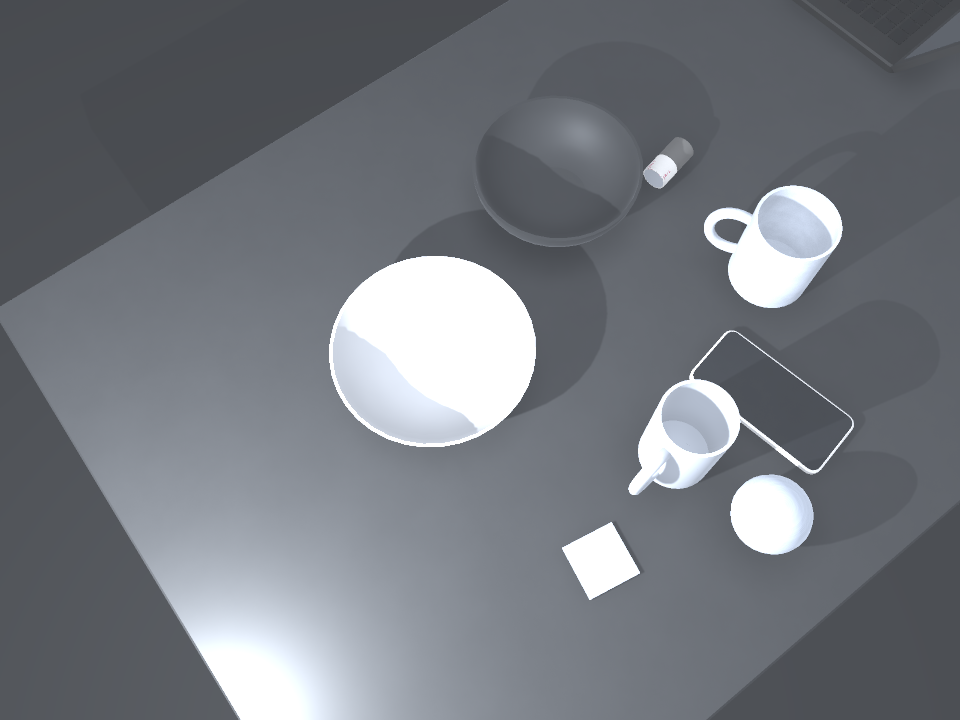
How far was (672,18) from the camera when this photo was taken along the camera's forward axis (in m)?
0.997

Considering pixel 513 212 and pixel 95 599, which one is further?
pixel 95 599

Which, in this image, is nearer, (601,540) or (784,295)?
(601,540)

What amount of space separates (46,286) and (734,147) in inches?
28.01

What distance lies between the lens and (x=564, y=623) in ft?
2.490

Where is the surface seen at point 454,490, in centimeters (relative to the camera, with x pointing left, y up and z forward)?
(2.3, -11.7, 80.3)

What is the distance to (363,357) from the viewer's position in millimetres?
830

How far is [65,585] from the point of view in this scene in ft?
5.015

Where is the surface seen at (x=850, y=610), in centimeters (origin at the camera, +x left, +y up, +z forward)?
(-61.9, -41.9, 149.5)

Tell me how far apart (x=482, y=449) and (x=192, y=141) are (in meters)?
1.319

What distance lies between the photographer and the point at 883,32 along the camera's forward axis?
97.0cm

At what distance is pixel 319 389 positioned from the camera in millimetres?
840

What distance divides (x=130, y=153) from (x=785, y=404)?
1.514 m

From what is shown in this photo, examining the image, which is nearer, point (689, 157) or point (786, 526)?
point (786, 526)

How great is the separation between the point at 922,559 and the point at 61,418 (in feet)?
4.483

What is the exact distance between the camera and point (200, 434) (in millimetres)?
826

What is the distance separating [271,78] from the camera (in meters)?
1.918
